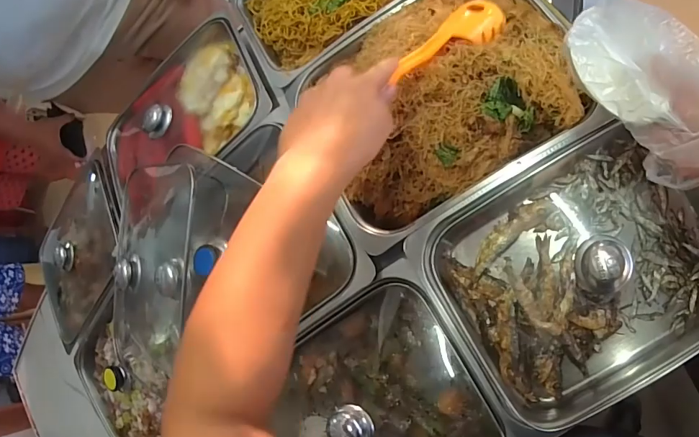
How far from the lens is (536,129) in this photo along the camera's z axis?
17.02 inches

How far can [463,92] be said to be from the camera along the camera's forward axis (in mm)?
423

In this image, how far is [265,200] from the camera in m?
0.312

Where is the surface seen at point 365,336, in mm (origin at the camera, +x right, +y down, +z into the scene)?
(17, 135, 498)

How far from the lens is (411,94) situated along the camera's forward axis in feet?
1.454

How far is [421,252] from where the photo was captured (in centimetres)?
45.4

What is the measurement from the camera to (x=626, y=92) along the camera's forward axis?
27.4 cm

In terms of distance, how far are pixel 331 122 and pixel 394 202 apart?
181 millimetres

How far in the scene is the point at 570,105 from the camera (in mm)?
397

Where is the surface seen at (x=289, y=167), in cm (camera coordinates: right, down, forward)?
(-4.4, -3.7, 31.8)

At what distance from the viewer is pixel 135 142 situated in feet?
2.277

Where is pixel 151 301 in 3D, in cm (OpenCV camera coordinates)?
(-29.3, 10.2, 59.0)

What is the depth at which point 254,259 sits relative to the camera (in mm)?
289
